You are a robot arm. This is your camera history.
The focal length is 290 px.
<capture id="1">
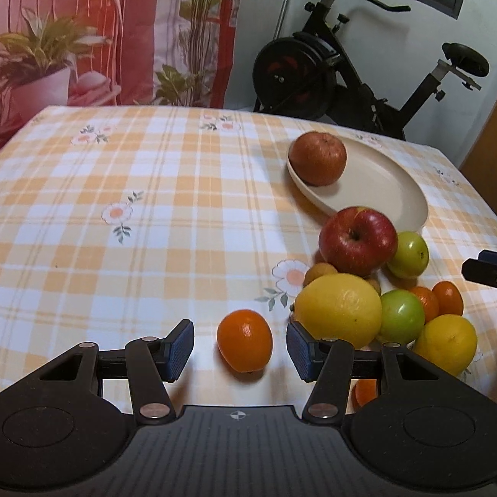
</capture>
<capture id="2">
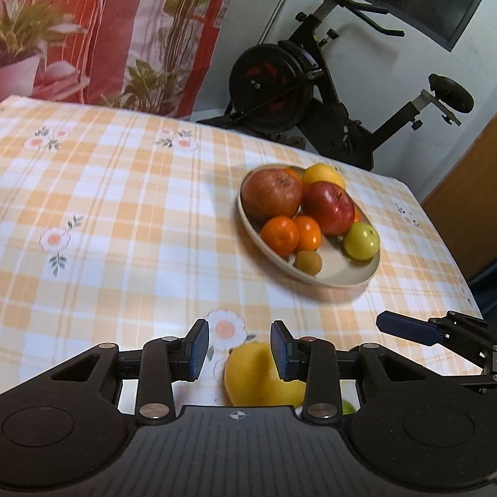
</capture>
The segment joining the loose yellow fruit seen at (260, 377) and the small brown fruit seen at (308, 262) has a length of fifteen centimetres.
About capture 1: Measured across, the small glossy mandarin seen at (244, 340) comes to three centimetres.
